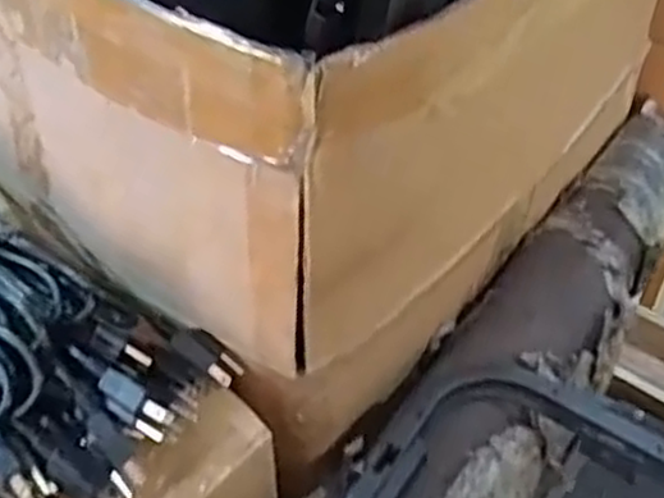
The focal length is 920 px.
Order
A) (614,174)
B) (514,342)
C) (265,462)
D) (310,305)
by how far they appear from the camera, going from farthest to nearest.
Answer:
(614,174) → (514,342) → (265,462) → (310,305)

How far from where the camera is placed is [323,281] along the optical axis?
58.1cm

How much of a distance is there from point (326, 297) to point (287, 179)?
4.44 inches

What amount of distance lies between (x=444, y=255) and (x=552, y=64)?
16.1 centimetres

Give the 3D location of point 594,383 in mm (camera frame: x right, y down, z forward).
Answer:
(215, 110, 768)

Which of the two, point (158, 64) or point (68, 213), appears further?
point (68, 213)

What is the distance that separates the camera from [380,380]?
75.1 cm

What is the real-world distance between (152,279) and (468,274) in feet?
0.910

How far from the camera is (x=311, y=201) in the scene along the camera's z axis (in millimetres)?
524

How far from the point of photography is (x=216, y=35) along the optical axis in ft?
1.533

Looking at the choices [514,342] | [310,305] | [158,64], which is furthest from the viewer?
[514,342]

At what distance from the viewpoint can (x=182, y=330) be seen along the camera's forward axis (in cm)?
64.9

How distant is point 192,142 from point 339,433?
0.299 metres

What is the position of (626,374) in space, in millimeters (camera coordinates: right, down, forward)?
(317, 134, 1007)

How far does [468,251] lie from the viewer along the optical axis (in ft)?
2.430

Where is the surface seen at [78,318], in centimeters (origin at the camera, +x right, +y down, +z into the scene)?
(-16.8, 4.5, 60.8)

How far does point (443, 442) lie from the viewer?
0.695 m

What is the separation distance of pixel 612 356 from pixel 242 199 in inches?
15.43

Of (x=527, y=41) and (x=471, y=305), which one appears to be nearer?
(x=527, y=41)

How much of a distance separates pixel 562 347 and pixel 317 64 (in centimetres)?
41.2

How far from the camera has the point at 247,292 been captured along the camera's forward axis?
0.596 metres

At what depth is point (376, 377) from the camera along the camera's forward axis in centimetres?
73.8

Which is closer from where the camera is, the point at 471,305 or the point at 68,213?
the point at 68,213
